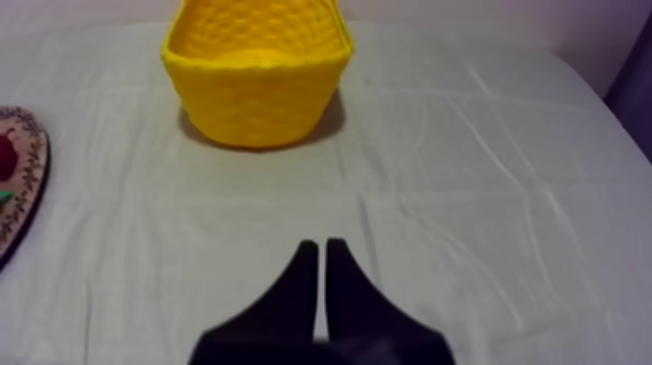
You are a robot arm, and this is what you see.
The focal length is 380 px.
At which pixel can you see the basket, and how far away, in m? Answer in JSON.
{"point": [258, 72], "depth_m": 0.292}

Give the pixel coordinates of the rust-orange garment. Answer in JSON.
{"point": null}

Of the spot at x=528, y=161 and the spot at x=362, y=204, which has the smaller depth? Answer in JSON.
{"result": "spot at x=362, y=204"}

